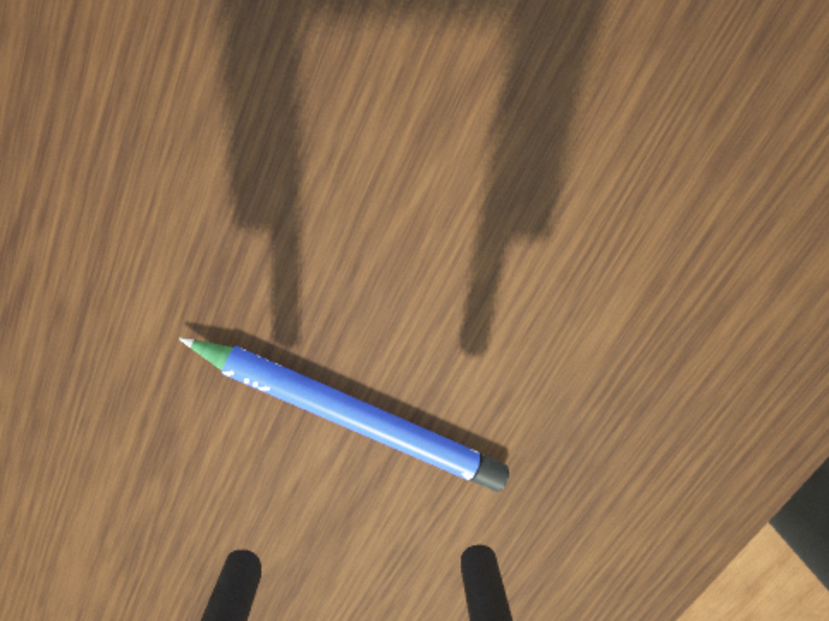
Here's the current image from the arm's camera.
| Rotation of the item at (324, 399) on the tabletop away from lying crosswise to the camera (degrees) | 26 |
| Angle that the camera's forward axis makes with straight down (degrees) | 18 |
